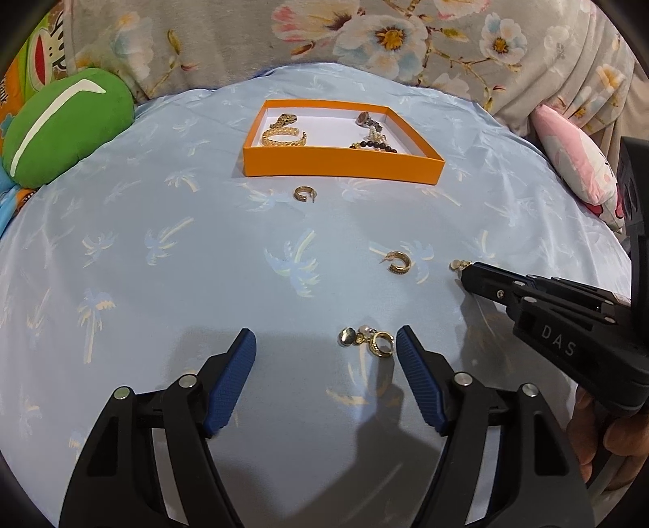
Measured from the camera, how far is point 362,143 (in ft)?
0.921

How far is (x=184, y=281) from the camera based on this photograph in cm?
14.3

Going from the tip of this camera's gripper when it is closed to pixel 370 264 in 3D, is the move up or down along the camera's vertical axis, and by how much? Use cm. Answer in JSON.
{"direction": "up", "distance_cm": 3.5}

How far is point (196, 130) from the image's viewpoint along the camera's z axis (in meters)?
0.299

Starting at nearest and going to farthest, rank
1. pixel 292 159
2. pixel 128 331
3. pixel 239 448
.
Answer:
pixel 239 448 → pixel 128 331 → pixel 292 159

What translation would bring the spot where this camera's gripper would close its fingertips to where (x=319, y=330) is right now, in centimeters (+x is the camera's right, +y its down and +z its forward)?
(-0.3, 0.2, 0.2)

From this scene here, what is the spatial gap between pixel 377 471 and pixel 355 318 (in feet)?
0.282

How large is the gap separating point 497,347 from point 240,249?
0.618 feet

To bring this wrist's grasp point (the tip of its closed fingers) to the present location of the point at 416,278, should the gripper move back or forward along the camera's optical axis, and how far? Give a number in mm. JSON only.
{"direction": "forward", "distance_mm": 32}

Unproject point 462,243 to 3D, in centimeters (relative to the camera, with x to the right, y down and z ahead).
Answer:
(11.9, -1.8, 19.2)

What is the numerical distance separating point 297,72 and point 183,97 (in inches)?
9.74

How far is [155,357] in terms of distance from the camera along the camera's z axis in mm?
108

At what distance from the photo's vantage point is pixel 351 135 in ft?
1.042

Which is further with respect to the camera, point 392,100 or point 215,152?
point 392,100

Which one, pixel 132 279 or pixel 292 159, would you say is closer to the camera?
pixel 132 279

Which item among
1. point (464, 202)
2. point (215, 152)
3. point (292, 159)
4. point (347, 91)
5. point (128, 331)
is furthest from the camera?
point (347, 91)

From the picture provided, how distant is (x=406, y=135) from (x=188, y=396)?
14.42 inches

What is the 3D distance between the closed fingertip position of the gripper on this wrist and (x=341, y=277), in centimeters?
3.9

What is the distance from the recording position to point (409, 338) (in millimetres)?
102

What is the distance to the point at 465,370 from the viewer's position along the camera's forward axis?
0.396 feet

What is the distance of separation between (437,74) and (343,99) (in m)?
0.312

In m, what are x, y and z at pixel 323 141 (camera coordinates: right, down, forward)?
(-0.002, -0.157, 0.294)

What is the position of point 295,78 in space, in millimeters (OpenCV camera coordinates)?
(-60, -380, 409)

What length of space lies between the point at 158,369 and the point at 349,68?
0.611 m

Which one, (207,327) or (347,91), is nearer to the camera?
(207,327)

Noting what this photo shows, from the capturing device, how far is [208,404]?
0.064m

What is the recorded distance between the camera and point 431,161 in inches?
9.01
